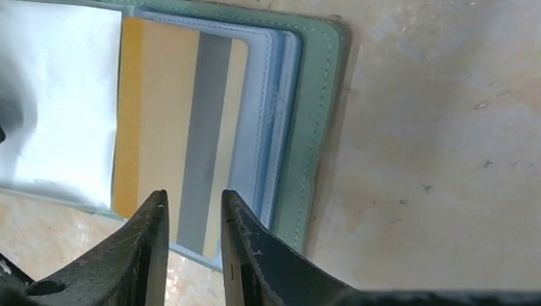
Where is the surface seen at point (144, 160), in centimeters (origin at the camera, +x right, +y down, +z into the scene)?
(-5.1, 0.3, 17.8)

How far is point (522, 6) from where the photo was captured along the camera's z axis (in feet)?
0.406

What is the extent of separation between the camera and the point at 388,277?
0.161 meters

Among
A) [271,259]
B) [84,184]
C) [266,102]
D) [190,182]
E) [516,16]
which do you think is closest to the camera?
[271,259]

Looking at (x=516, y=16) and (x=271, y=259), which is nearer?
(x=271, y=259)

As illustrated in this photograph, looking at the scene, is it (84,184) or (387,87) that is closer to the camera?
(387,87)

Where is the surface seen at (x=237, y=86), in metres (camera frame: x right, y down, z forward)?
(-0.011, -0.022, 0.151)

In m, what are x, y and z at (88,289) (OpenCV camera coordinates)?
(-0.029, 0.022, 0.068)

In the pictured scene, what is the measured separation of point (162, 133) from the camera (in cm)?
17.0

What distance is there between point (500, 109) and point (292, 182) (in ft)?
0.223

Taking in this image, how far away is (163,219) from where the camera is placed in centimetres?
12.4

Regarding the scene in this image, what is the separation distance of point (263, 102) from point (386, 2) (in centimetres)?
4.8

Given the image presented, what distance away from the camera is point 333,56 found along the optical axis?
0.146m

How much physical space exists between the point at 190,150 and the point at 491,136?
9.7cm

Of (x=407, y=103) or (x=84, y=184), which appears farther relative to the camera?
(x=84, y=184)

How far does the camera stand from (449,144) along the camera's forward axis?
141 millimetres

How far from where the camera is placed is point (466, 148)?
0.139 meters

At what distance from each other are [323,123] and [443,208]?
0.045 metres

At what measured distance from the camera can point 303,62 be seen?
15.0cm

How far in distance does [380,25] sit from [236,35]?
0.044 metres

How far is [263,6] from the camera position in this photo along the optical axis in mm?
152

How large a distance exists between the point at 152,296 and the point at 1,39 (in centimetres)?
14.6

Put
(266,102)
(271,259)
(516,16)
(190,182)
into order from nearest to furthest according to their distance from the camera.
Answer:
(271,259) → (516,16) → (266,102) → (190,182)
